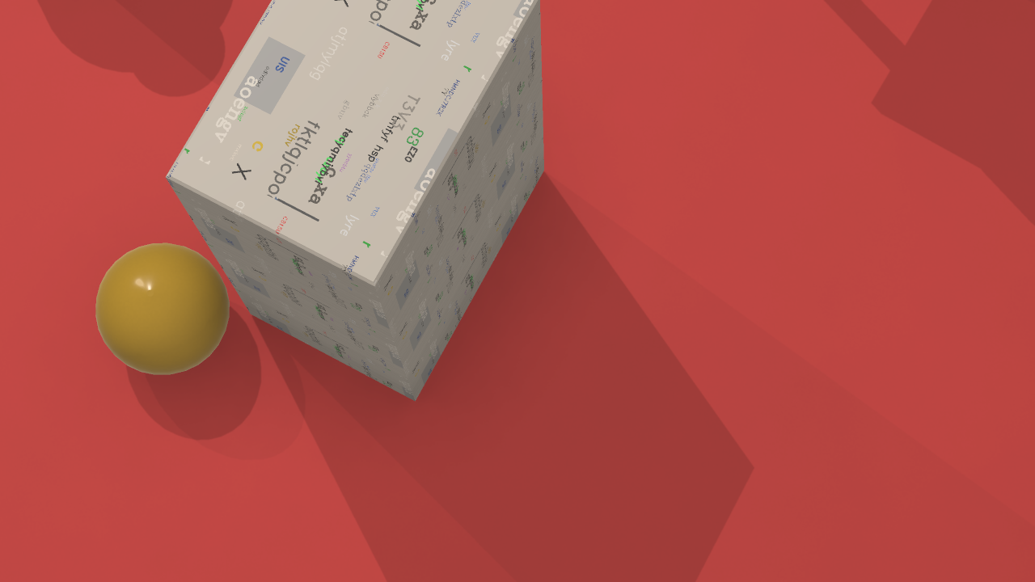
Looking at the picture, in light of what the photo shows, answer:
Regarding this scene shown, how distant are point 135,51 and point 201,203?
184mm

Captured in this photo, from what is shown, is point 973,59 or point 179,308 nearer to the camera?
point 179,308

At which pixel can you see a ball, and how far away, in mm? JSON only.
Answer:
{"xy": [162, 309], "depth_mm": 659}

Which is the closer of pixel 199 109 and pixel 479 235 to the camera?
pixel 479 235

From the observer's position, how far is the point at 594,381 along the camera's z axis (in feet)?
2.277

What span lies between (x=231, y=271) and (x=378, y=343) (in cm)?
5.3

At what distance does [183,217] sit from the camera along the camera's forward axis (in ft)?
2.330

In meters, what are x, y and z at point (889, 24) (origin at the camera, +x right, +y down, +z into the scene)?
(0.128, -0.091, 0.722)

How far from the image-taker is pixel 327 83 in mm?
554

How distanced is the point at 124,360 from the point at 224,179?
143mm

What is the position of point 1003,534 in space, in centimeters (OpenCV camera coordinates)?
(15.7, 7.9, 67.9)

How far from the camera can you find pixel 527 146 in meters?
0.657

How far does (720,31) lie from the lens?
0.722 meters

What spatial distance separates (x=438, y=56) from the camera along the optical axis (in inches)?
21.86

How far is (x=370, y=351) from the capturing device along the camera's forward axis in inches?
25.32

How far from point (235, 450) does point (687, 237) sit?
16.6 centimetres

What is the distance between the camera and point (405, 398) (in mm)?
694

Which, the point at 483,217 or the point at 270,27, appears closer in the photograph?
the point at 270,27
